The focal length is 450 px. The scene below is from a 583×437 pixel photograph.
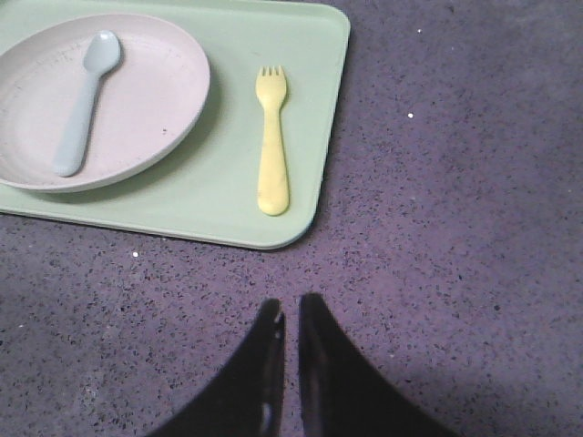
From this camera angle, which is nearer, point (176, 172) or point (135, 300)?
point (135, 300)

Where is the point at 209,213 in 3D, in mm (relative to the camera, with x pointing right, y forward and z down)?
(-57, 323, 4)

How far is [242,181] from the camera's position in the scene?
337mm

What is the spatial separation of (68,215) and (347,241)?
0.20 metres

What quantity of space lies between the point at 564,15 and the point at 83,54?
45.2 centimetres

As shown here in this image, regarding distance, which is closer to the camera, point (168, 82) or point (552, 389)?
point (552, 389)

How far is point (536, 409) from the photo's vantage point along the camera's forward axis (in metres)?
0.24

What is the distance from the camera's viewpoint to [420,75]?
1.293ft

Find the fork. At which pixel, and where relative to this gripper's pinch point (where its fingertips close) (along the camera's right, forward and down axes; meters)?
[271, 141], offset (-0.016, 0.235, -0.084)

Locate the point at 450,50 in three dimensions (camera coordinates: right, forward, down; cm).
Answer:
(14.6, 40.9, -14.3)

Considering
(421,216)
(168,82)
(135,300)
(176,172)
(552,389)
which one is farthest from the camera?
(168,82)

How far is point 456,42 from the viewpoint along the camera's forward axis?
1.360ft

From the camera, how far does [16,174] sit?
0.34m

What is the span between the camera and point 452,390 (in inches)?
9.92

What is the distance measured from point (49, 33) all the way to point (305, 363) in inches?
16.74

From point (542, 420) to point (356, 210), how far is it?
0.16 metres

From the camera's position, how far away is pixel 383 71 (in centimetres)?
39.9

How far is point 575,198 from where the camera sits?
1.037ft
